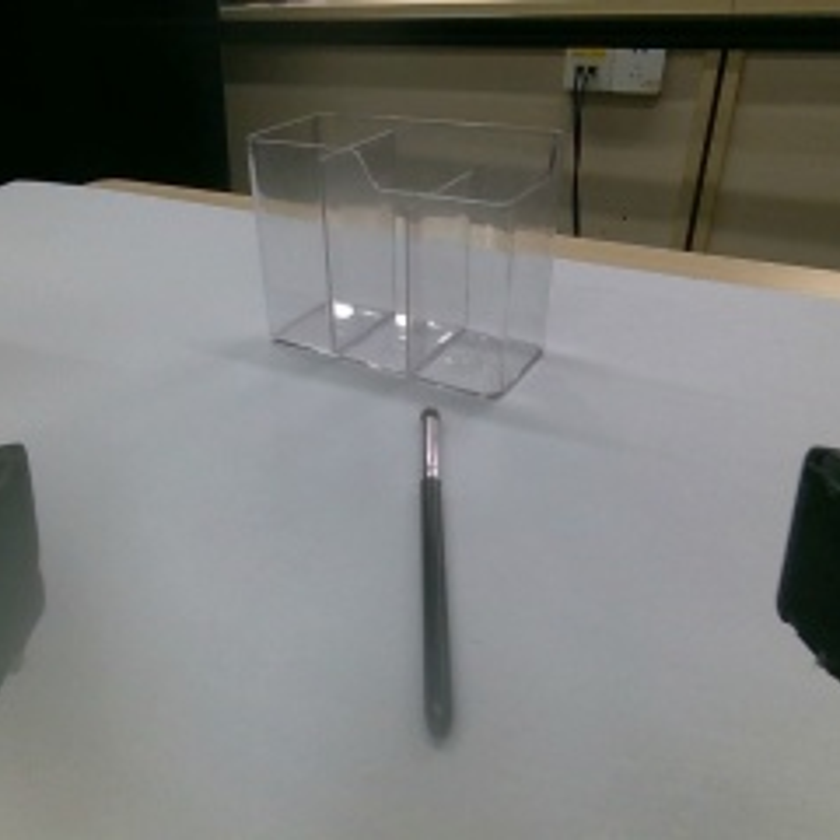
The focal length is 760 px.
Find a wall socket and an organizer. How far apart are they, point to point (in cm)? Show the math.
Wall socket: pixel (624, 71), depth ≈ 135.5 cm
Organizer: pixel (404, 201), depth ≈ 30.3 cm
Gap across the image ≈ 72.3 cm
Depth gap = 135.5 - 30.3 = 105.2 cm
Total distance = sqrt(gap across the image^2 + depth gap^2) = sqrt(72.3^2 + 105.2^2) = 127.6 cm
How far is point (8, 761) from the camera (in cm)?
19.1
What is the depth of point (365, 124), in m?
0.358
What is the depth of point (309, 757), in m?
0.187
